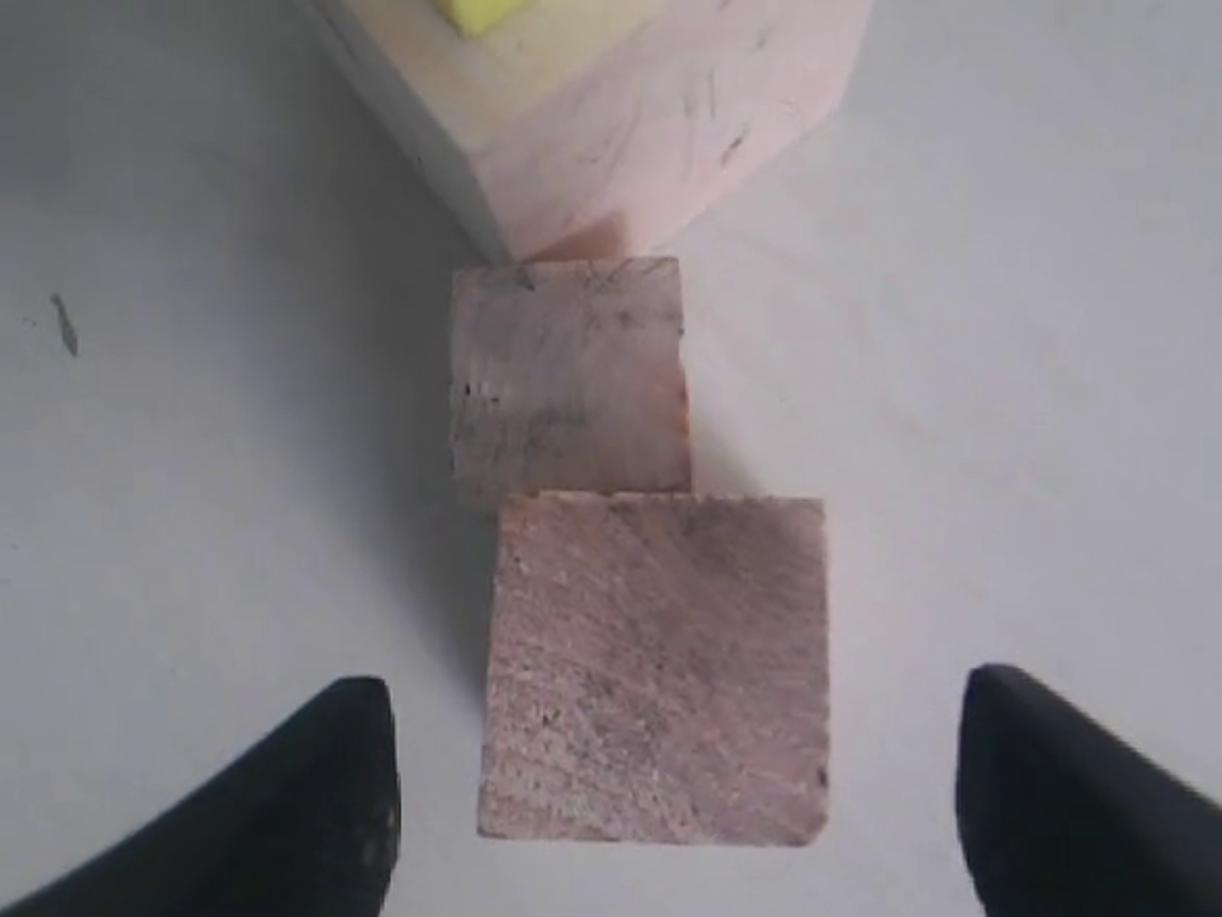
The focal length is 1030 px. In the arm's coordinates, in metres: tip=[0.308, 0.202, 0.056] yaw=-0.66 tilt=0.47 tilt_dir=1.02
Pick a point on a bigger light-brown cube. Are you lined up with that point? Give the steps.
Bigger light-brown cube: at (659, 669)
Going straight down, the gripper lands at: (682, 722)
Error right in the picture ≈ -0.004 m
Error up in the picture ≈ 0.006 m
Picture right, in the arm's axes = (cos(yaw), sin(yaw)) = (cos(-0.66), sin(-0.66)) = (0.790, -0.613)
Picture up, in the arm's axes = (-sin(yaw), cos(yaw)) = (0.613, 0.790)
Move = error right × picture right + error up × picture up = -0.004 × (0.790, -0.613) + 0.006 × (0.613, 0.790) = (0.001, 0.007) m
New position = tip + move = (0.308, 0.202) + (0.001, 0.007) = (0.309, 0.209) m
Length of the move = √(0.001² + 0.007²) = 0.007 m
Lined up (within 0.02 m)? 0.007 < 0.02, so yes
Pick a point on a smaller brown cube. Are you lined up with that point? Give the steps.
Smaller brown cube: at (569, 377)
Going straight down, the gripper lands at: (682, 722)
Error right in the picture ≈ -0.019 m
Error up in the picture ≈ 0.051 m
Picture right, in the arm's axes = (cos(yaw), sin(yaw)) = (cos(-0.66), sin(-0.66)) = (0.790, -0.613)
Picture up, in the arm's axes = (-sin(yaw), cos(yaw)) = (0.613, 0.790)
Move = error right × picture right + error up × picture up = -0.019 × (0.790, -0.613) + 0.051 × (0.613, 0.790) = (0.016, 0.052) m
New position = tip + move = (0.308, 0.202) + (0.016, 0.052) = (0.324, 0.254) m
Length of the move = √(0.016² + 0.052²) = 0.054 m
Lined up (within 0.02 m)? 0.054 ≥ 0.02, so no
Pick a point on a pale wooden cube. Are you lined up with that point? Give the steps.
Pale wooden cube: at (650, 107)
Going straight down, the gripper lands at: (682, 722)
Error right in the picture ≈ -0.006 m
Error up in the picture ≈ 0.090 m
Picture right, in the arm's axes = (cos(yaw), sin(yaw)) = (cos(-0.66), sin(-0.66)) = (0.790, -0.613)
Picture up, in the arm's axes = (-sin(yaw), cos(yaw)) = (0.613, 0.790)
Move = error right × picture right + error up × picture up = -0.006 × (0.790, -0.613) + 0.090 × (0.613, 0.790) = (0.050, 0.075) m
New position = tip + move = (0.308, 0.202) + (0.050, 0.075) = (0.358, 0.277) m
Length of the move = √(0.050² + 0.075²) = 0.090 m
Lined up (within 0.02 m)? 0.090 ≥ 0.02, so no
